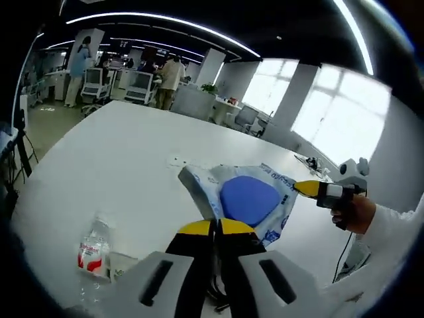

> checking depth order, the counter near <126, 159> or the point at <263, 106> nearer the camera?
counter near <126, 159>
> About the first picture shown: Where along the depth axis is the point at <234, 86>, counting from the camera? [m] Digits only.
4.95
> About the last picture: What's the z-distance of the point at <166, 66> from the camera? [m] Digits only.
2.13
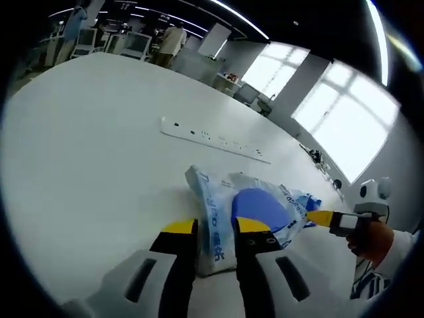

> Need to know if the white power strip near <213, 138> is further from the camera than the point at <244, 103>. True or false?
false
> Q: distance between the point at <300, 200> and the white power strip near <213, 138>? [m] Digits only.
0.22
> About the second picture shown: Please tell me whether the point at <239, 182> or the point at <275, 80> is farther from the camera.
point at <275, 80>
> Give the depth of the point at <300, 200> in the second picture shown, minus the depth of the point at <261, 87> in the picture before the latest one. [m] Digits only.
-3.39
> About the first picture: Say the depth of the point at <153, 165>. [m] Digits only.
0.40
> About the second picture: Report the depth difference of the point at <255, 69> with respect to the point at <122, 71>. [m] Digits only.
3.15
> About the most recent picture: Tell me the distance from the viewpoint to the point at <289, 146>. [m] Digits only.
0.74
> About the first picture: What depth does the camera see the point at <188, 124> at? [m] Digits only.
0.83
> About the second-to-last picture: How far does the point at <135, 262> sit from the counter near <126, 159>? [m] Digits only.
0.30
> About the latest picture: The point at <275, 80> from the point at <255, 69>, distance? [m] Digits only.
1.00
